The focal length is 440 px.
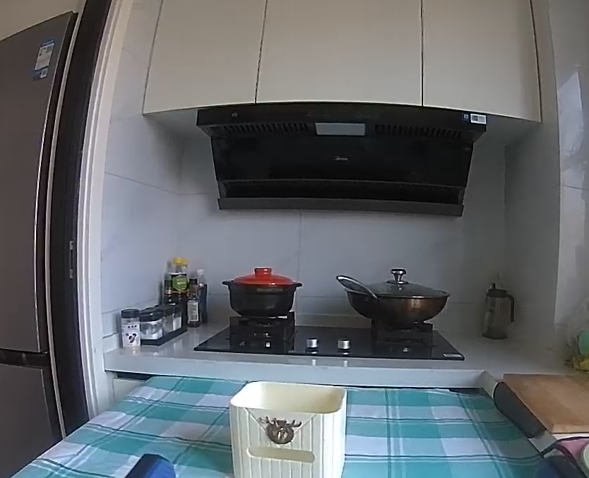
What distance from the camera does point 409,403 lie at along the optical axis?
0.92 m

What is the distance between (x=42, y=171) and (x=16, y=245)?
23.0 cm

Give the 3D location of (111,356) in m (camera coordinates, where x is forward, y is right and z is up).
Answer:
(1.129, -0.529, -0.309)

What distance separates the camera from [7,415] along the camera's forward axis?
1.12 metres

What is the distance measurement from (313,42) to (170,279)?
3.132 ft

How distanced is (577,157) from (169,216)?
141.0cm

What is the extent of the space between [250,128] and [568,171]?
97.2cm

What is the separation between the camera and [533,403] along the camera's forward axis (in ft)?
2.20

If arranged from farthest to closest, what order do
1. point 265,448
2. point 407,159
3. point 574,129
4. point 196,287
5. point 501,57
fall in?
point 196,287
point 407,159
point 501,57
point 574,129
point 265,448

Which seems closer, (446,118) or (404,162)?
(446,118)

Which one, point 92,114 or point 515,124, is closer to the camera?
point 92,114

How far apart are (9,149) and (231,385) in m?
1.02

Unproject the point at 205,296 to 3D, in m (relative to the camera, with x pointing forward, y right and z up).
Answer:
(1.656, -0.346, -0.213)

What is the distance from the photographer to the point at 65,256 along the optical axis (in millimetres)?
1075

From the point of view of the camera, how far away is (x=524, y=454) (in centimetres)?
61.9

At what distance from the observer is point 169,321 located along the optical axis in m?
1.37

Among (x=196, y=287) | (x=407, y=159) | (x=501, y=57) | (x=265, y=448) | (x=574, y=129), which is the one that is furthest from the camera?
(x=196, y=287)

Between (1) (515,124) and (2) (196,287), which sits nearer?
(1) (515,124)

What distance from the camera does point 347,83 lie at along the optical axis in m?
1.27

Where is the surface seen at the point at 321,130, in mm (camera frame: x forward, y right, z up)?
(1408, 82, 362)

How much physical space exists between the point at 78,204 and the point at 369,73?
0.91 m

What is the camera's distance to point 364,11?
1.28m

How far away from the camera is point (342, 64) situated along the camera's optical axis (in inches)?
50.28
